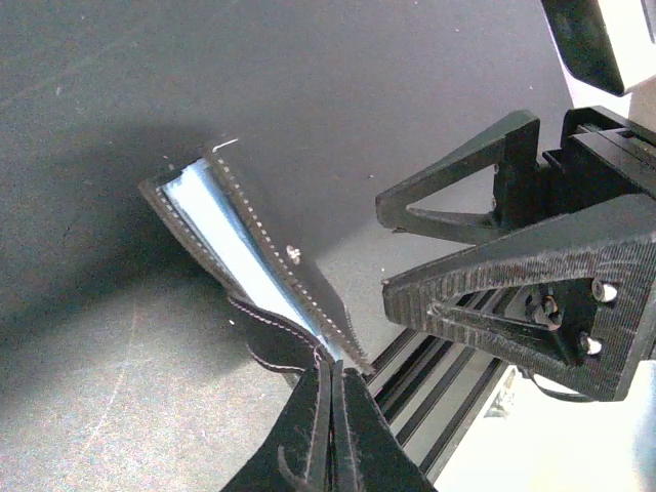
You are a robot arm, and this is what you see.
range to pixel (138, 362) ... 16.1 cm.
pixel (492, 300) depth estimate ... 31.5 cm.
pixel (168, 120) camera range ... 18.1 cm.
